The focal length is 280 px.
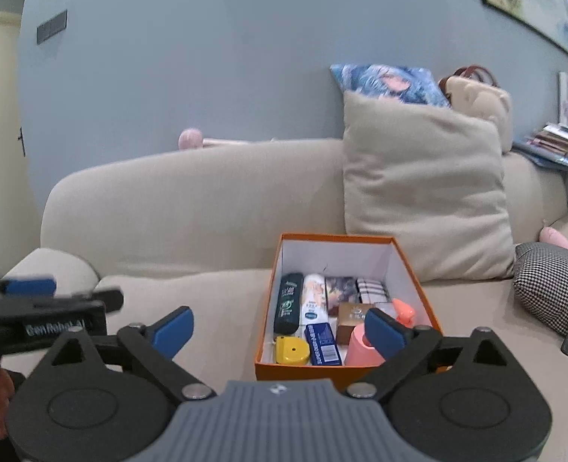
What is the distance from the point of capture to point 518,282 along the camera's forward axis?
0.39 meters

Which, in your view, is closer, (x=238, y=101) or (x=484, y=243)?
(x=484, y=243)

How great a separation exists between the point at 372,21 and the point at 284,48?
0.29 m

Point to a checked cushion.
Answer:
[547,283]

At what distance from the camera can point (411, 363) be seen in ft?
0.21

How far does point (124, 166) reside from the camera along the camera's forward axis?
66.9cm

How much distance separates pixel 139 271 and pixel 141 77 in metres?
0.63

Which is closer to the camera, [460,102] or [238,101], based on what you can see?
[460,102]

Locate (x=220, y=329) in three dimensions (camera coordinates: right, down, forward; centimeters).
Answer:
(-11.4, 17.5, 47.1)

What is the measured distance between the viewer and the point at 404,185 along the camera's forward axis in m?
0.52

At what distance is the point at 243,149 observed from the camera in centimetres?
66.3

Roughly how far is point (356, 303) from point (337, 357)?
0.325ft

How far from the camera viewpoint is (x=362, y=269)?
0.53m

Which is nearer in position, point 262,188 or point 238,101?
point 262,188

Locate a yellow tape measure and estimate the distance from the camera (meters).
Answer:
(291, 350), 0.381 meters

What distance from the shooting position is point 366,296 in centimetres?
48.8

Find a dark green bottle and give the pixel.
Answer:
(287, 303)

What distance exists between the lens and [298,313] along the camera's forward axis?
17.84 inches

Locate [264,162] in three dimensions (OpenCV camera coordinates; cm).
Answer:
(-4.5, -15.9, 63.9)

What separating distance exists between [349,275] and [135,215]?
21.07 inches

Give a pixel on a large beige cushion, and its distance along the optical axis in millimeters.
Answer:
(423, 185), 506 millimeters

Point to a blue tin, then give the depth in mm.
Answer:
(321, 344), 405 mm

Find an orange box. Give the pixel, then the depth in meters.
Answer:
[398,275], 0.460 meters
